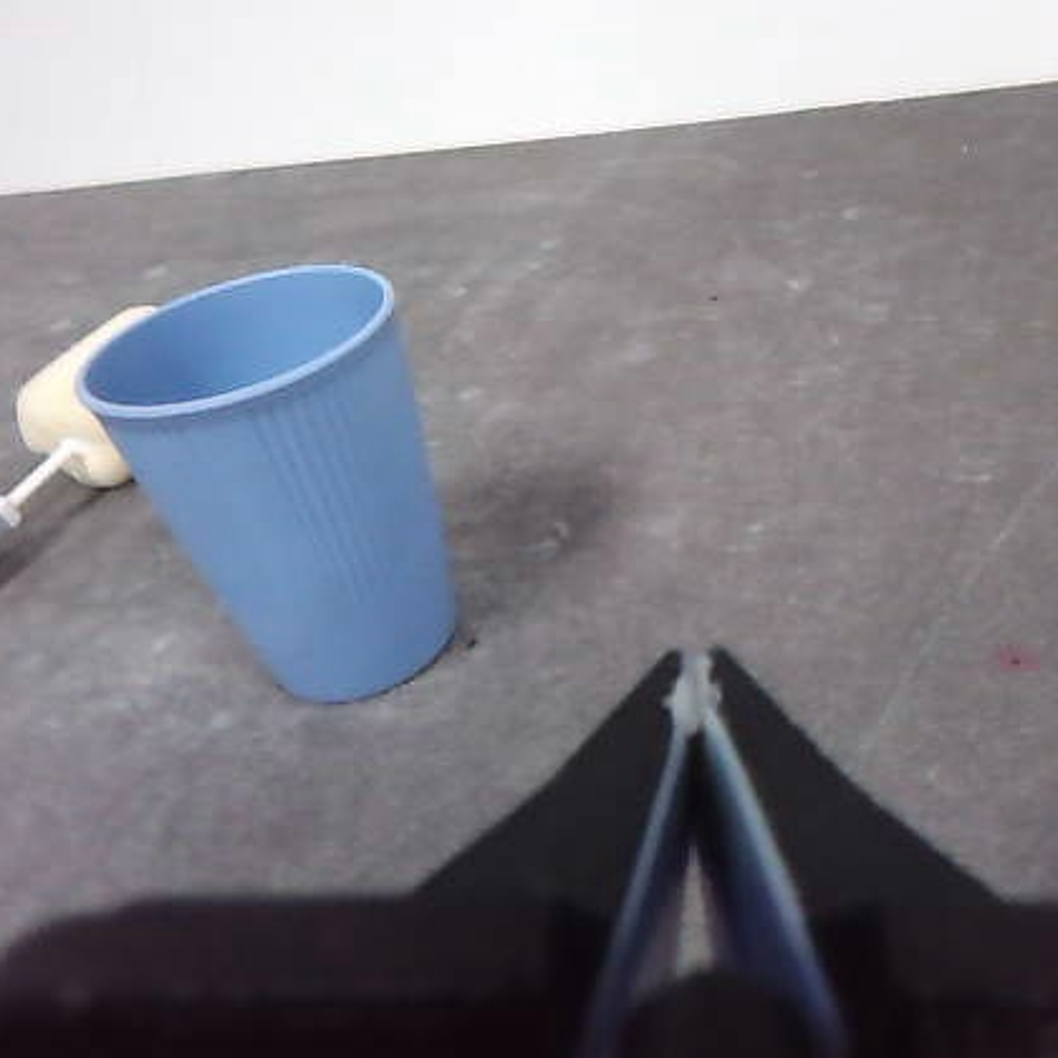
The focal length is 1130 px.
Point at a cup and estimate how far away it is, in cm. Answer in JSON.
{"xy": [301, 475], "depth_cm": 27.7}
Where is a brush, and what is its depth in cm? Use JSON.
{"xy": [8, 513], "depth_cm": 41.8}
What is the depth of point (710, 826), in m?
0.111
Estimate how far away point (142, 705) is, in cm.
34.5
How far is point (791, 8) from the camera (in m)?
0.718
